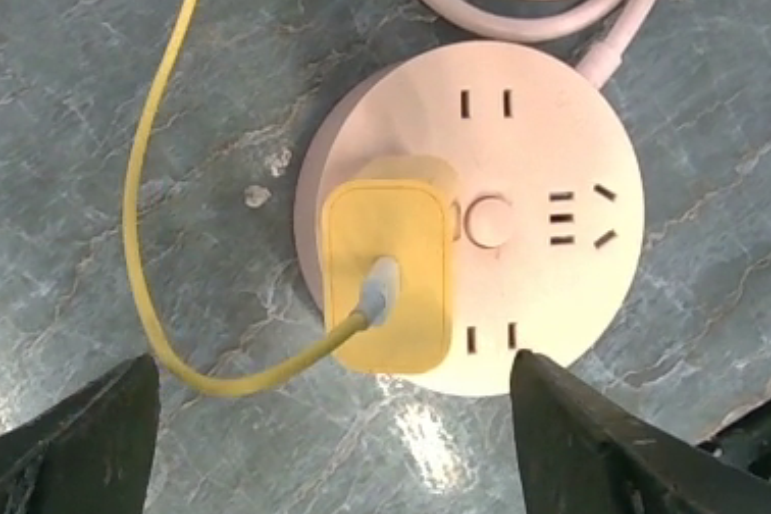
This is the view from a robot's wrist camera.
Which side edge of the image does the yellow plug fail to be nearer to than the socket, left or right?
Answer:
right
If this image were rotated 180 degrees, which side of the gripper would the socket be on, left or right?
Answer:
left
